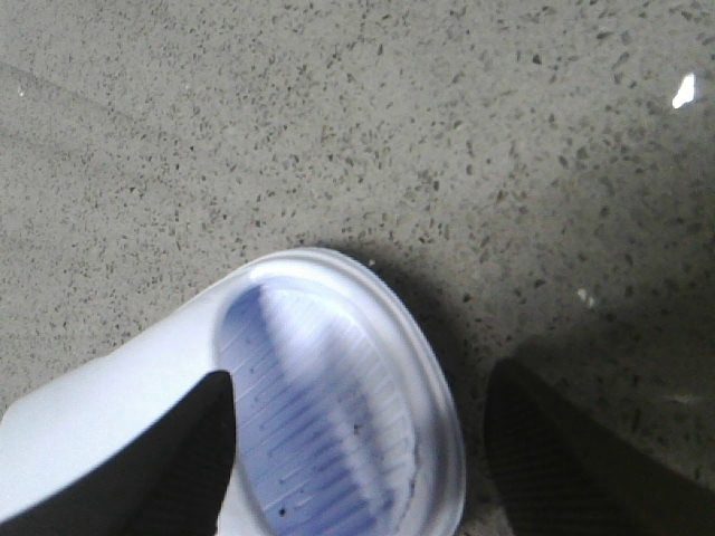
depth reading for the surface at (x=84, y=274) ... 0.258 metres.
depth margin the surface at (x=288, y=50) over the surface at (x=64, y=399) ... 0.045 metres.
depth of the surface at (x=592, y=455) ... 0.077 metres.
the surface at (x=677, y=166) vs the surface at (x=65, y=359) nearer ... The surface at (x=677, y=166).
